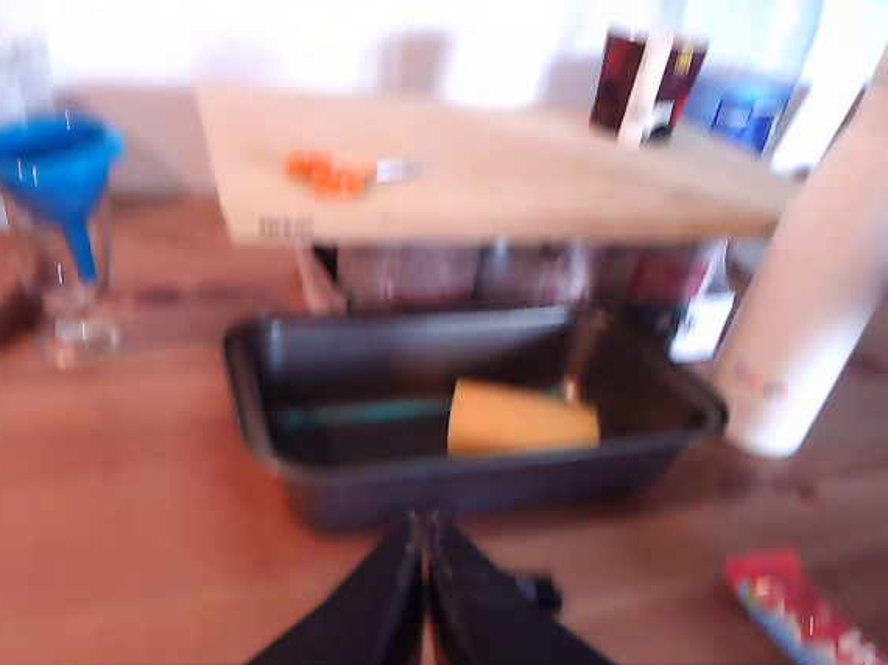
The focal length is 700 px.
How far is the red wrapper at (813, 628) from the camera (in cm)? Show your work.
True size ≈ 3.2 cm
Edges: (786, 653), (835, 609)
Apparent size = √((835 - 786)² + (653 - 609)²) = 66 px
Depth = focal length · true size / apparent size = 700 · 3.2 / 66 = 33.9 cm
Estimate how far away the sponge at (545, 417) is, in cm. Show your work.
True size ≈ 9.6 cm
Edges: (451, 417), (597, 417)
Apparent size = 597 - 451 = 146 px
Depth = focal length · true size / apparent size = 700 · 9.6 / 146 = 46.0 cm
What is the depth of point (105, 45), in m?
0.691
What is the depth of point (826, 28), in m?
0.802
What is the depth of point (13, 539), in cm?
34.5
